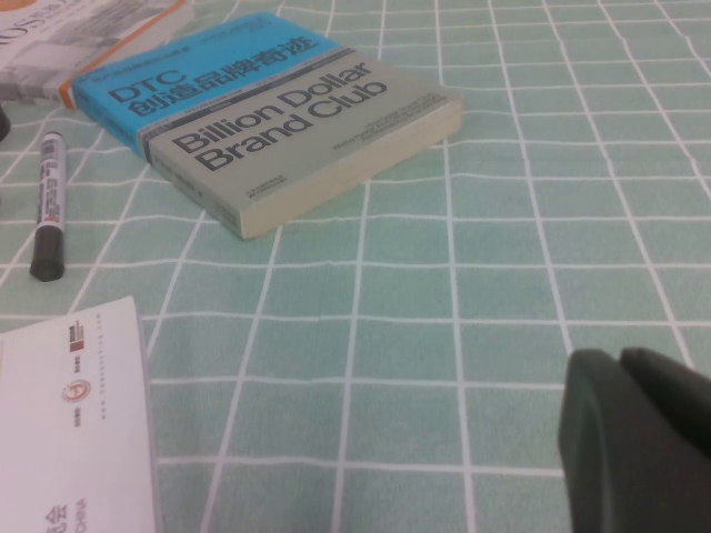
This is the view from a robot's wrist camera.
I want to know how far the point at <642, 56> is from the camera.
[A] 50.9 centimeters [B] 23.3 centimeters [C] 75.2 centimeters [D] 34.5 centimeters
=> [A]
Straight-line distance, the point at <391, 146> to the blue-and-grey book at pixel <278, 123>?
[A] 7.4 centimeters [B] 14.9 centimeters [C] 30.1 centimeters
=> [A]
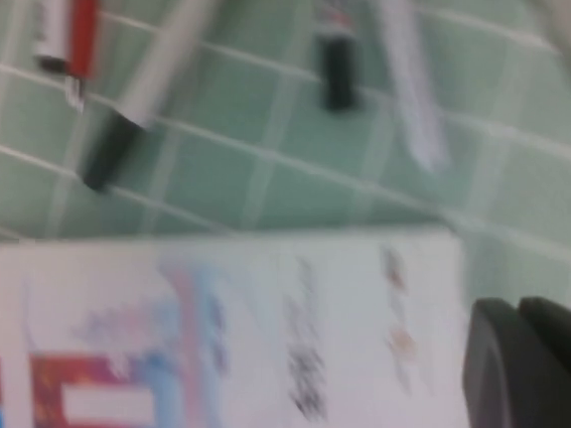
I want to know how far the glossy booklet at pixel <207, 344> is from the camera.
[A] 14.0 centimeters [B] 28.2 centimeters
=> [B]
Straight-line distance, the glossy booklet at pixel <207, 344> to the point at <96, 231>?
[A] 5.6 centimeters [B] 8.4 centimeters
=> [B]
